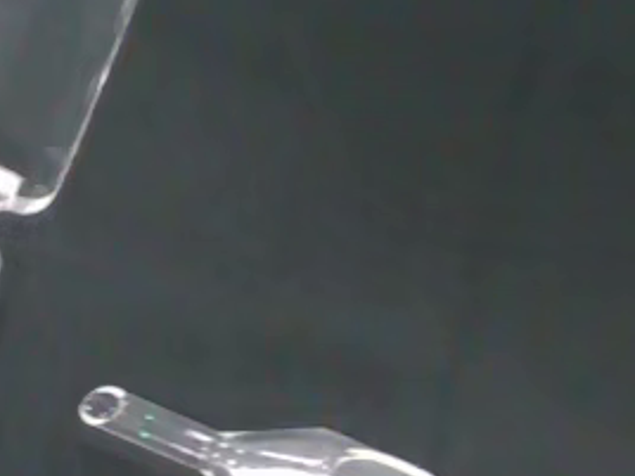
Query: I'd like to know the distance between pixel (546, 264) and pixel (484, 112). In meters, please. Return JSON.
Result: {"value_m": 0.054}
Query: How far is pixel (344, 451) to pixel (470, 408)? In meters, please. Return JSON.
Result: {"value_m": 0.060}
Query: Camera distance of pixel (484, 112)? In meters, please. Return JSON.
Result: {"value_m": 0.472}
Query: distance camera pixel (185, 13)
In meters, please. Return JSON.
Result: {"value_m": 0.445}
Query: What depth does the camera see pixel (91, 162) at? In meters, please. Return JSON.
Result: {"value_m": 0.409}
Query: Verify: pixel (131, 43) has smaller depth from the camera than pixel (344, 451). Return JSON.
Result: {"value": false}
